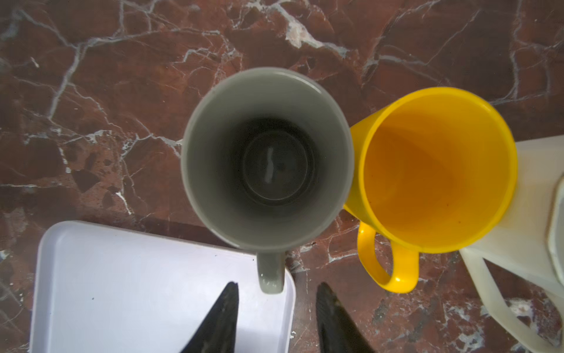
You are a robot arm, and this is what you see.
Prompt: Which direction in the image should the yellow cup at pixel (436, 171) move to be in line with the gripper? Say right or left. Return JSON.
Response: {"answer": "left"}

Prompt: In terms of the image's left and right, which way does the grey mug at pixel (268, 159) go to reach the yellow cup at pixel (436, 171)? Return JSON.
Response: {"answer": "right"}

